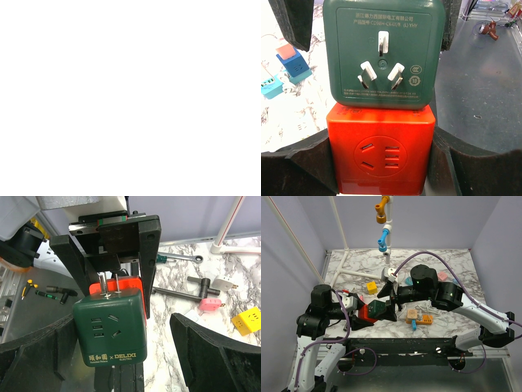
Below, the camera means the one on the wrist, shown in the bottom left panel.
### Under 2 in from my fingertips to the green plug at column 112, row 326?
Yep.

